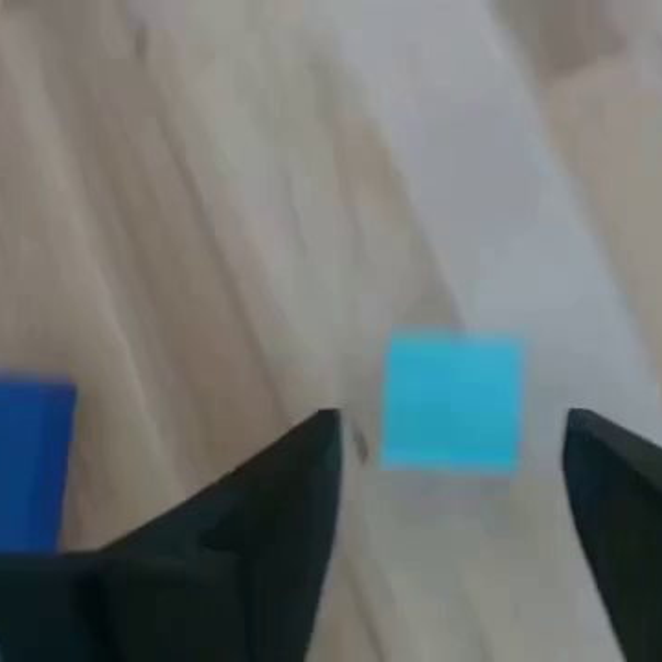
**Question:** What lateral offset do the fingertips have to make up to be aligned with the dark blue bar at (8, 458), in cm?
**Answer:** 11 cm left, approximately.

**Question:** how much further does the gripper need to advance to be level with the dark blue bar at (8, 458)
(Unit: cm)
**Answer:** Something like 3 cm.

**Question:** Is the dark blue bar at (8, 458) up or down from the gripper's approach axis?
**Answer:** Go down.

